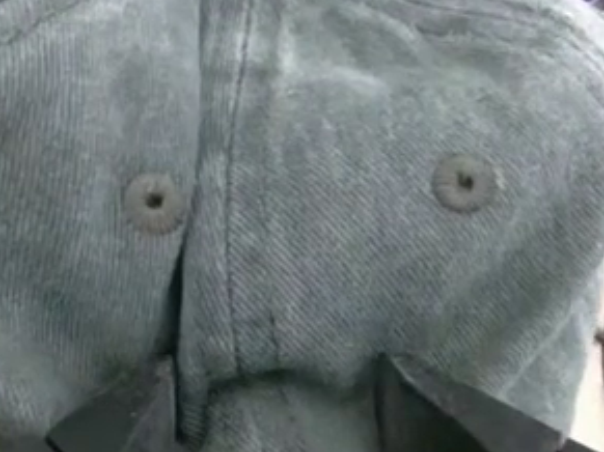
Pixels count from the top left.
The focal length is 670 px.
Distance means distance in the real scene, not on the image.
The distance separating point (322, 245) and point (391, 54) is roughly 0.04 metres.
By my estimate, point (254, 90) is 0.11 metres from the camera.
The estimated depth of point (7, 59) from the camera is 0.09 metres.
The distance of point (322, 357) from point (254, 90) is about 0.04 metres.
The scene depth at point (399, 303) is 0.10 metres.
The real-world distance between point (399, 303) and point (7, 59) is approximately 0.07 metres.
